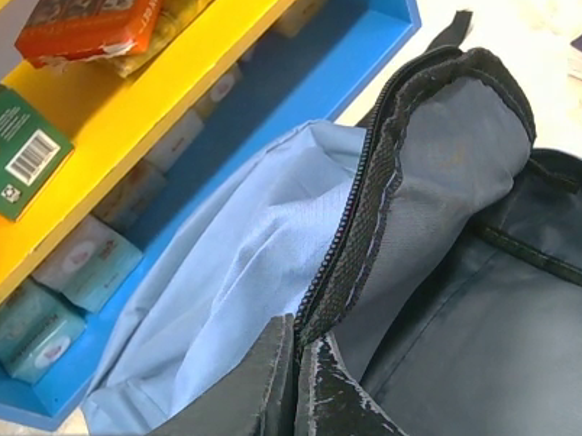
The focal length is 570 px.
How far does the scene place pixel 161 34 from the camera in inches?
17.47

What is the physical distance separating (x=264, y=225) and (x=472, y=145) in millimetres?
158

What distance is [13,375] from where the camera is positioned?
1.598 feet

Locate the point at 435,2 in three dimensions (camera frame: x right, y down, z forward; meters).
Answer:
(0.147, -0.220, 0.573)

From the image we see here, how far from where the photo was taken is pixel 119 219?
21.44 inches

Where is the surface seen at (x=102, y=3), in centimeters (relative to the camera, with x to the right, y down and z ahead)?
(-14.0, -15.9, 43.5)

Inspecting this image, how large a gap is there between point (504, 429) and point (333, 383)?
26.5 centimetres

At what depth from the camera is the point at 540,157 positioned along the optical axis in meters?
0.310

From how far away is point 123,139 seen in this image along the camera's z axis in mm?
415

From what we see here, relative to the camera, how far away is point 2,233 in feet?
1.351

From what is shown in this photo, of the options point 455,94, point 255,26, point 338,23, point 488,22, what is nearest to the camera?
point 455,94

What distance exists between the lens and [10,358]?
48.8 centimetres

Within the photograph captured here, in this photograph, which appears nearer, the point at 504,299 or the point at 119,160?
the point at 504,299

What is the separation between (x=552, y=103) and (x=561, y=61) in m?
0.047

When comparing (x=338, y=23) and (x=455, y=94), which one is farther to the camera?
(x=338, y=23)

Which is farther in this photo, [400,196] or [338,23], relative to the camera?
[338,23]

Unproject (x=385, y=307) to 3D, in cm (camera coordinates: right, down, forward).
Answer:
(2.8, 2.6, 16.2)

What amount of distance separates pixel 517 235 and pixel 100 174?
11.37 inches

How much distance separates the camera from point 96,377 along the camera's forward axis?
0.454 m

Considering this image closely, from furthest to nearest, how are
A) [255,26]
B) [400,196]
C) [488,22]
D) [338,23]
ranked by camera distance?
[338,23]
[488,22]
[255,26]
[400,196]

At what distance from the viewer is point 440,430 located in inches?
13.06

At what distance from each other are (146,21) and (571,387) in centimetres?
37.9

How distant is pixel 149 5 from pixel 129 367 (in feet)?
0.891
